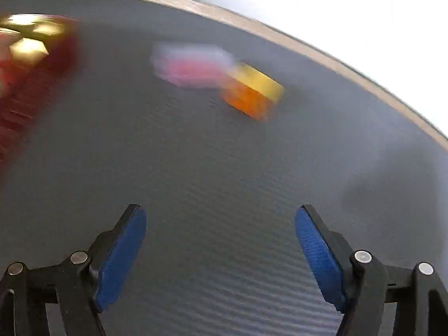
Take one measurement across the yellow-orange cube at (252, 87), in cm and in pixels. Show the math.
True span ≈ 4.4 cm
Edges: (239, 111), (262, 72)
Span in the image = √((262 − 239)² + (111 − 72)²) = 45 px
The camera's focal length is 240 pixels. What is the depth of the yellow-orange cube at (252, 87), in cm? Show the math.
Depth = focal length × true span ÷ span in the image = 240 × 4.4 ÷ 45 = 23.5 cm
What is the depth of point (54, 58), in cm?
16.7
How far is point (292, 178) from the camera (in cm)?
19.4
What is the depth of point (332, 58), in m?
0.411
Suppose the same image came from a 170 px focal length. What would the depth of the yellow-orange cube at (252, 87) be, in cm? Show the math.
Depth = focal length × true span ÷ span in the image = 170 × 4.4 ÷ 45 = 16.6 cm
